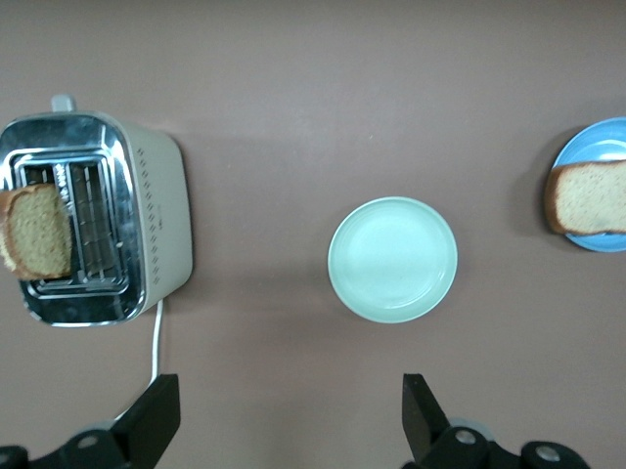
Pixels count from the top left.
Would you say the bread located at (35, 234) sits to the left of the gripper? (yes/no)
Yes.
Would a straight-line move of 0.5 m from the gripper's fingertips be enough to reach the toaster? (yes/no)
Yes.
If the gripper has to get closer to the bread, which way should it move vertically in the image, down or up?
Up.
